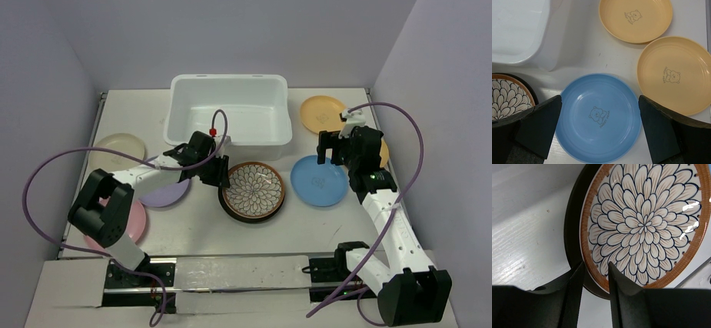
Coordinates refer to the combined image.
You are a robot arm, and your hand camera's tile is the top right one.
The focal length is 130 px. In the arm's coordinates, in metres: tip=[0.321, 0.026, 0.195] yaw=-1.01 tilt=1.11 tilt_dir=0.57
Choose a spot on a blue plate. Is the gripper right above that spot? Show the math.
Blue plate: pixel (595, 119)
Where the gripper would land: (604, 106)
Gap right in the image ≈ -0.022 m
Gap up in the image ≈ -0.032 m
Image right, in the arm's axes = (cos(yaw), sin(yaw)) = (cos(-1.01), sin(-1.01)) = (0.532, -0.847)
Image up, in the arm's axes = (-sin(yaw), cos(yaw)) = (0.847, 0.532)
Move = gap right × image right + gap up × image up = -0.022 × (0.532, -0.847) + (-0.032) × (0.847, 0.532) = (-0.039, 0.002) m
Target = tip + move = (0.321, 0.026) + (-0.039, 0.002) = (0.282, 0.028) m
Distance to move = √((-0.039)² + 0.002²) = 0.039 m
Lined up (within 0.02 m)? 0.039 ≥ 0.02, so no
